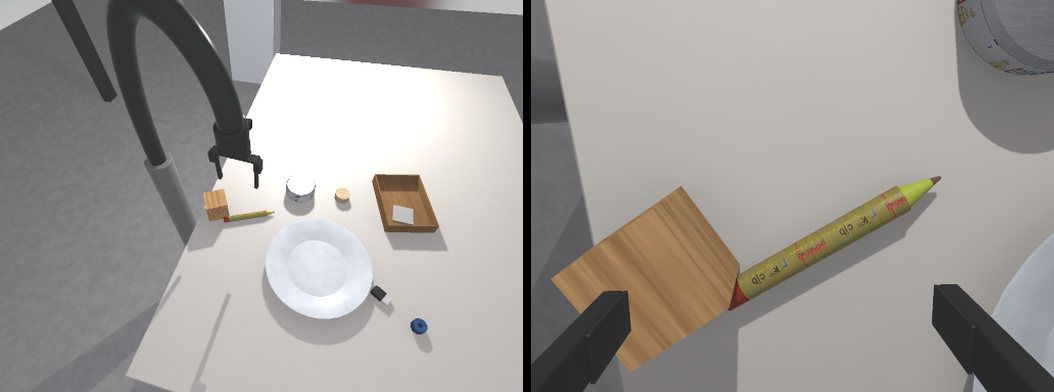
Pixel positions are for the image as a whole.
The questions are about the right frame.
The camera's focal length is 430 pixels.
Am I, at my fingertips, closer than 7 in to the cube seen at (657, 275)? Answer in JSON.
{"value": true}
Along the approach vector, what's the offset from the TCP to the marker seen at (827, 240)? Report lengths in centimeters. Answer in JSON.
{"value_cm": 10.9}
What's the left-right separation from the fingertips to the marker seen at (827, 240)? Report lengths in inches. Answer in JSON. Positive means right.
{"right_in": 1.0}
